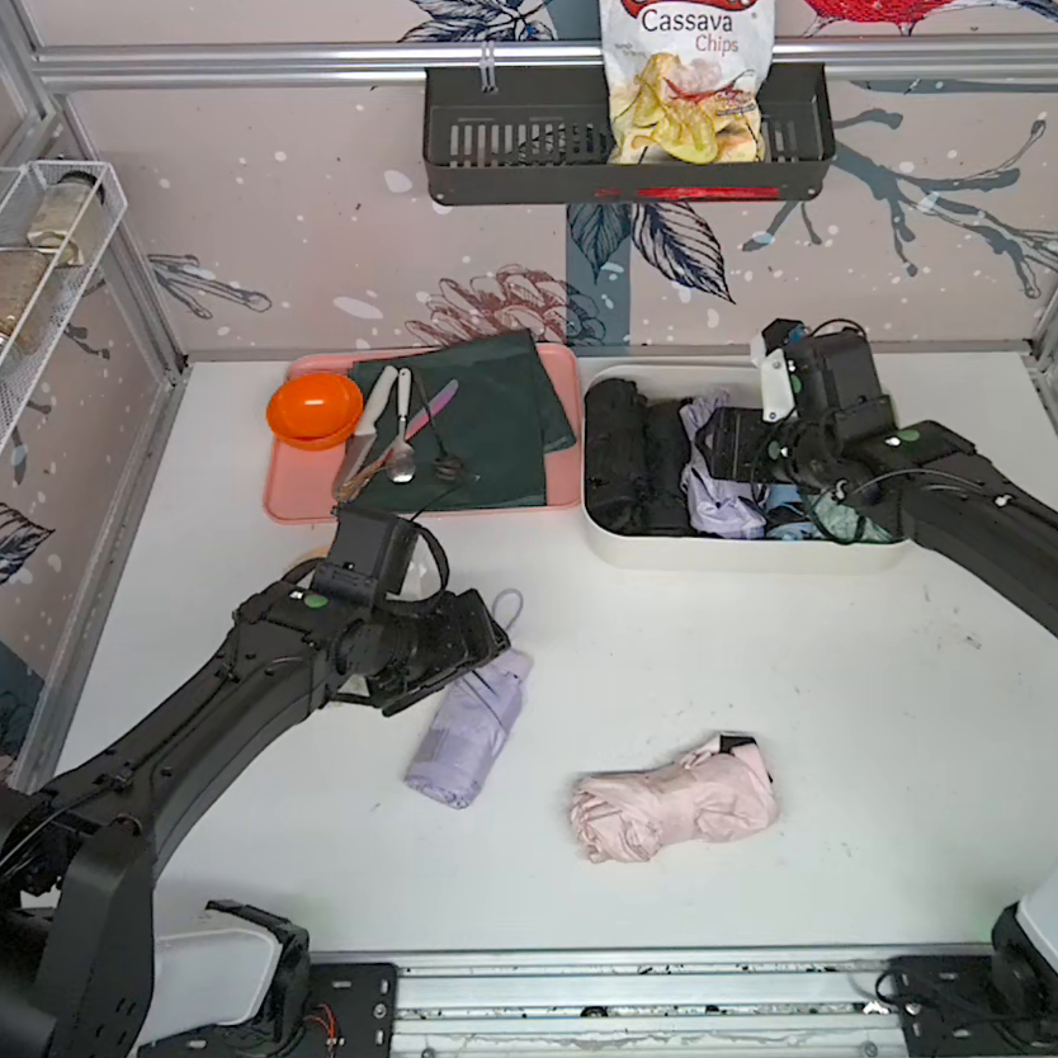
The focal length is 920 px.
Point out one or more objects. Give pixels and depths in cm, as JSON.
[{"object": "black sleeved umbrella", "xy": [614, 409], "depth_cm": 104.0}, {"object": "pink folded umbrella", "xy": [724, 788], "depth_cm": 81.4}, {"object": "iridescent ornate butter knife", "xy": [365, 477], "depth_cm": 110.0}, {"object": "white handled silver spoon", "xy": [401, 461], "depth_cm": 111.8}, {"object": "dark green cloth napkin", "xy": [463, 428], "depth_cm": 114.7}, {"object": "pink plastic tray", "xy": [331, 362], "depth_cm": 122.1}]
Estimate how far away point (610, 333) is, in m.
1.259
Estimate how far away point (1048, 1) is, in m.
0.943
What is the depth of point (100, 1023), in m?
0.420
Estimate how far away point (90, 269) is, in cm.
88.2
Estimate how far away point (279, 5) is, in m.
0.920
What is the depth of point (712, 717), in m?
0.916
